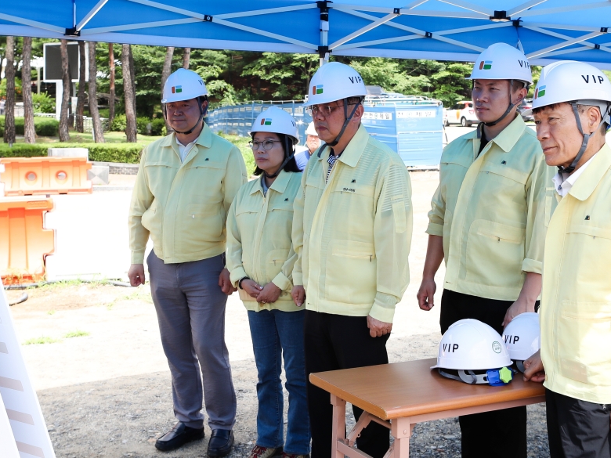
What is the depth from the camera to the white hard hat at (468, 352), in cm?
288.5
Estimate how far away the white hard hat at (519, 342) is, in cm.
296.1
